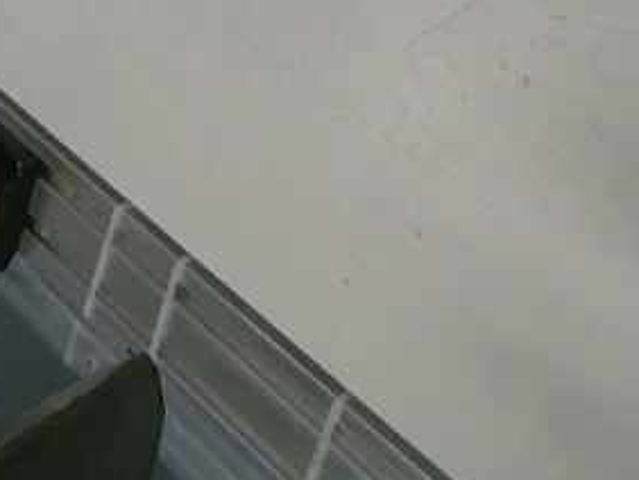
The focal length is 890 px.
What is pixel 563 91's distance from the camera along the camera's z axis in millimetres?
273

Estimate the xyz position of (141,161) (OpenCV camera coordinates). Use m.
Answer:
(-0.077, -0.034, 0.406)

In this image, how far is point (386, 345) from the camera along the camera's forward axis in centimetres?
32.7

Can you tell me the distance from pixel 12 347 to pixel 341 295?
23.0cm

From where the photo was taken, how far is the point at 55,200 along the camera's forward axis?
455mm

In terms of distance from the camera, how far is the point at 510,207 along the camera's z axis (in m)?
0.288

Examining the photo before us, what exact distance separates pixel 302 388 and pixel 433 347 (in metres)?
0.068

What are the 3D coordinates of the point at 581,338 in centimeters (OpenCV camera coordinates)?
(8.4, 3.1, 27.5)

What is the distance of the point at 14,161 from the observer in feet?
1.490

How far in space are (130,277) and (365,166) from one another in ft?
0.482

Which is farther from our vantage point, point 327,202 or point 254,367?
point 254,367

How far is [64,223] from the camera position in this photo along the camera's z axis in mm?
451

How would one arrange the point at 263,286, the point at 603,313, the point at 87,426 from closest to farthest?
the point at 87,426
the point at 603,313
the point at 263,286

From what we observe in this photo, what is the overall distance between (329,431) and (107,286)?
0.143m

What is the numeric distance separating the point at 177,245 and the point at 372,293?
0.354 ft

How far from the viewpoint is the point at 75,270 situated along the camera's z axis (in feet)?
1.472

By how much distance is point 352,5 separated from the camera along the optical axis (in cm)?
32.4

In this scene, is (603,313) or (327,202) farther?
(327,202)

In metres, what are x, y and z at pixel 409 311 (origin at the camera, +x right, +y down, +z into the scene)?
(0.033, 0.026, 0.318)

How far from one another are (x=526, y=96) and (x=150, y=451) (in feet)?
0.592

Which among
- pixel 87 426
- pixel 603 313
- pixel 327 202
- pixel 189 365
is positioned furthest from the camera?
pixel 189 365

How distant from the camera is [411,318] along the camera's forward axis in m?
0.318

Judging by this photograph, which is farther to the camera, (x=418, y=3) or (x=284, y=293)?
(x=284, y=293)
